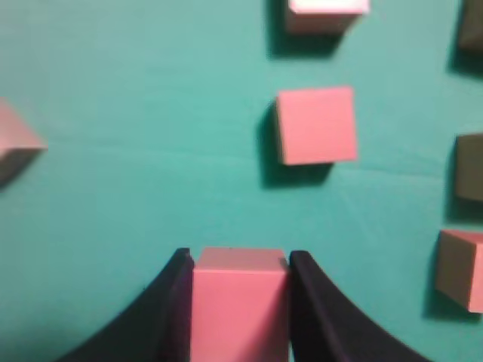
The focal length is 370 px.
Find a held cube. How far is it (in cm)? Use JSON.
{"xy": [240, 302], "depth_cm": 10.8}
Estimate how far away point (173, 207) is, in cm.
18.0
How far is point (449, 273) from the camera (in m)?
0.17
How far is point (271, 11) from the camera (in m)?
0.17
